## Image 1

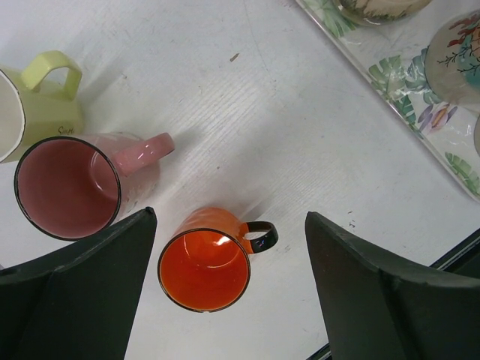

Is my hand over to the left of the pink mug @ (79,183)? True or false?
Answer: false
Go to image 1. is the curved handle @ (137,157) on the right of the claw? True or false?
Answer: false
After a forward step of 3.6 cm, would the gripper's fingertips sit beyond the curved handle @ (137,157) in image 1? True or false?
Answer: false
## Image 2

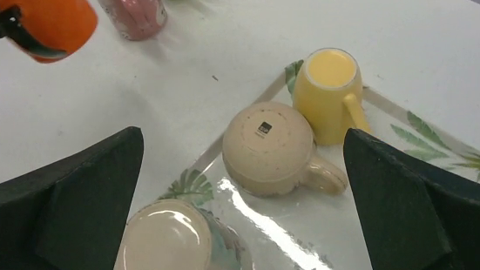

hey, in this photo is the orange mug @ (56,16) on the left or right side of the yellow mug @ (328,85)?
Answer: left
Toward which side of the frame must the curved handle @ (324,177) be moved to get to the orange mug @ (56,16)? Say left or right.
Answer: left
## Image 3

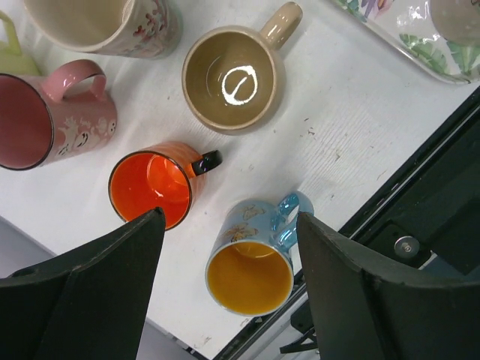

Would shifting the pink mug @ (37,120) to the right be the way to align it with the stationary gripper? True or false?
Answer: true
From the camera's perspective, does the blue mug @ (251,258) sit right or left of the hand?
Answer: right
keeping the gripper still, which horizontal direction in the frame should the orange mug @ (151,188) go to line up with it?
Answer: right
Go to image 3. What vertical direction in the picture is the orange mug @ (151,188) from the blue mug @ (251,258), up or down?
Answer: up
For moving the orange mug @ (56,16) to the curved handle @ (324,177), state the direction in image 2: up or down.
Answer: down
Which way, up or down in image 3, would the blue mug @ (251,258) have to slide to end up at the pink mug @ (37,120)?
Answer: up
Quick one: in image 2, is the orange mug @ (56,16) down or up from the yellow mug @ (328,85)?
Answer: up
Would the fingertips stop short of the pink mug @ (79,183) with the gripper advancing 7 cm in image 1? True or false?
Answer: true
